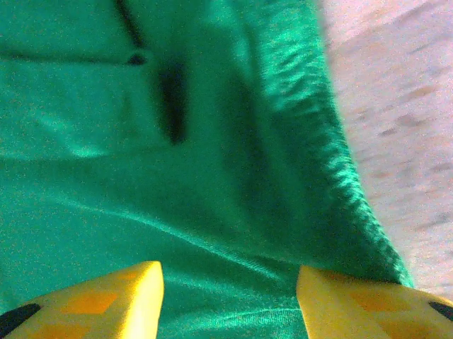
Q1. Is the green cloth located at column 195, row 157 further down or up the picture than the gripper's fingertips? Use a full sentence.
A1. In the picture, the green cloth located at column 195, row 157 appears further up.

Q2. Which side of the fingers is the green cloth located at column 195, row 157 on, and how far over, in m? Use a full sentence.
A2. The off-center distance of the green cloth located at column 195, row 157 from the gripper centerline is 0.012 metres left.

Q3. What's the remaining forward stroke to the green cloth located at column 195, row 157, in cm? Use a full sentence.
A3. The forward offset of the green cloth located at column 195, row 157 from the gripper's fingertips along the approach axis is 1.7 centimetres.

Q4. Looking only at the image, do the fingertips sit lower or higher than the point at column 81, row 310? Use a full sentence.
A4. The fingertips are higher in the image.

